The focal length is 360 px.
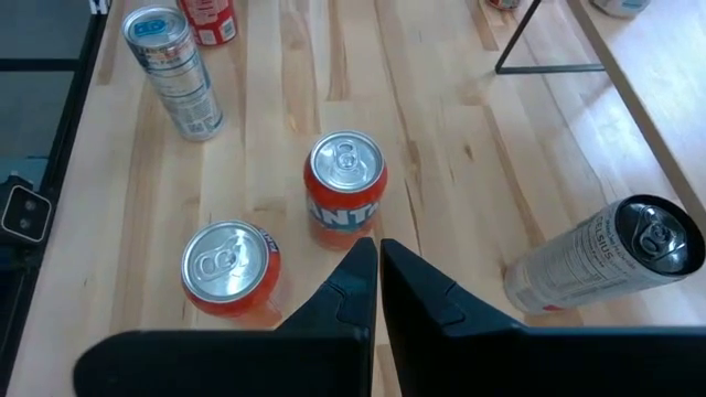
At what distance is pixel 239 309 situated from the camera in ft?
0.732

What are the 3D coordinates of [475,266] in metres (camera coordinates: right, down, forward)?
(0.127, 0.072, 0.362)

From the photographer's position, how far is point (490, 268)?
36.3 cm

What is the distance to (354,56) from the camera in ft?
1.581

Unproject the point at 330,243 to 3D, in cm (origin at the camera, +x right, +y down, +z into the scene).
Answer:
(-1.9, 4.5, 33.7)

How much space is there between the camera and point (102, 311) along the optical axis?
12.59 inches

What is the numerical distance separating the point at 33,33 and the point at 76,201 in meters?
0.272

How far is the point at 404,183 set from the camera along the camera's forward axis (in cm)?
40.0

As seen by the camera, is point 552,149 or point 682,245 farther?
point 552,149

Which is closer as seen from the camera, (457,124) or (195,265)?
(195,265)

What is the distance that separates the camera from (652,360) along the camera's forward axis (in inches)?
1.35

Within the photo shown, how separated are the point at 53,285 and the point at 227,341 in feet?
1.312

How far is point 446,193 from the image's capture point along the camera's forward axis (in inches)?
15.67

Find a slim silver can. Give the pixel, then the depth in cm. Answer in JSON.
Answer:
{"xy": [601, 256], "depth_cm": 22.8}

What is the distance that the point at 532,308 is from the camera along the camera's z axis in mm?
327

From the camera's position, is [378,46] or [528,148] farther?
[378,46]

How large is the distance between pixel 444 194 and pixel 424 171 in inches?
1.38

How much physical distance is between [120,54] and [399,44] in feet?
1.208
